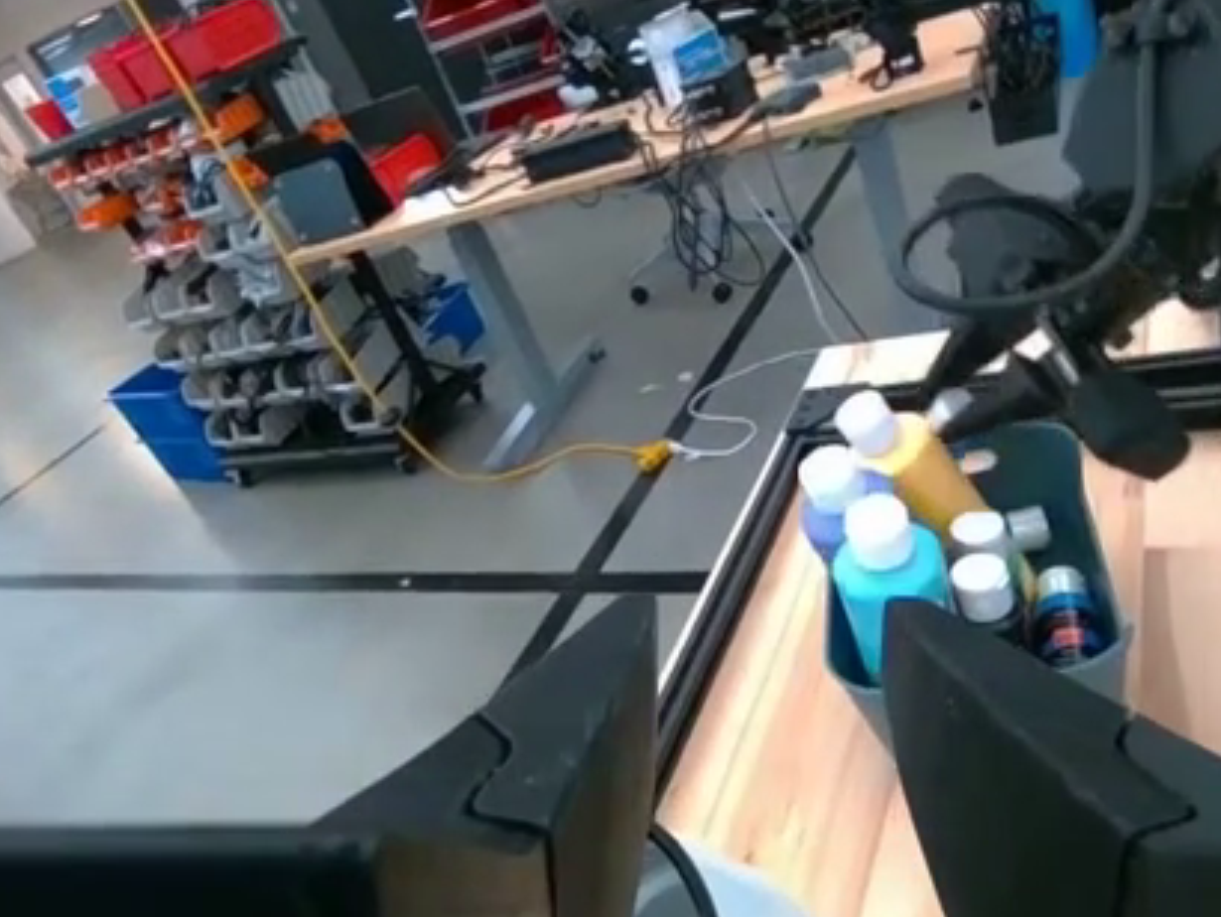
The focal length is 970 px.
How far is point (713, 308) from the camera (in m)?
3.360
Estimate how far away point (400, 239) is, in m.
2.413
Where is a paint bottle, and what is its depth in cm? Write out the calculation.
Pixel: (888, 570)
Endpoints: (840, 600), (944, 564)
Size in the image = sqrt((944 - 840)**2 + (600 - 564)**2) = 110 px
True size ~ 5.0 cm
Depth = focal length * true size / size in the image = 970 * 5.0 / 110 = 44.1 cm
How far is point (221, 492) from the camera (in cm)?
350.2
